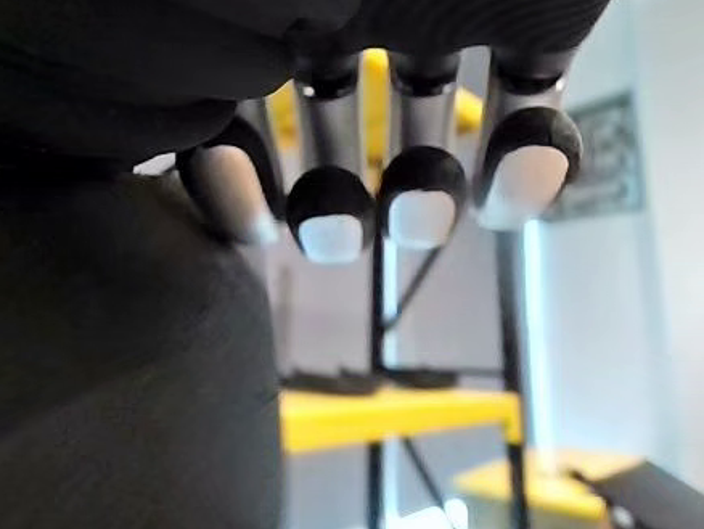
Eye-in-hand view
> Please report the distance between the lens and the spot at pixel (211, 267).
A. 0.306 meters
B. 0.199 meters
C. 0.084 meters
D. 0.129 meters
D. 0.129 meters
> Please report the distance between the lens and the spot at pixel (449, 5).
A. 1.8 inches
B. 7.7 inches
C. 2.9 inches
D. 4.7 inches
C. 2.9 inches
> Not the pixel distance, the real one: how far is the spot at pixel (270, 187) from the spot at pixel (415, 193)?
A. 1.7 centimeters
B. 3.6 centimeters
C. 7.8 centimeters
B. 3.6 centimeters
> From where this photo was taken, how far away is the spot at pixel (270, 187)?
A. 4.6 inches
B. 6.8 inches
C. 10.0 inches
A. 4.6 inches
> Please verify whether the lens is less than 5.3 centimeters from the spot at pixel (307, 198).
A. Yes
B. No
B. No
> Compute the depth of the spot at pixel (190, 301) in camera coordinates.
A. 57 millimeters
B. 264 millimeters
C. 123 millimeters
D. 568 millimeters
C. 123 millimeters
